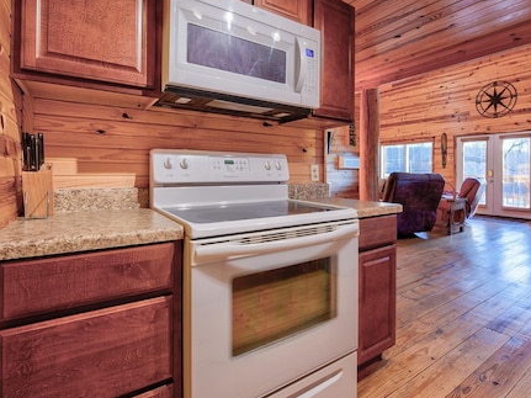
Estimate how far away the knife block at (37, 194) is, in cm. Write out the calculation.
Endpoints: (44, 164), (47, 217)
True size ≈ 20.2 cm
Apparent size = √((47 − 44)² + (217 − 164)²) = 53 px
Focal length ≈ 310 px
Distance from the camera = focal length × true size / apparent size = 310 × 20.2 / 53 = 118.2 cm
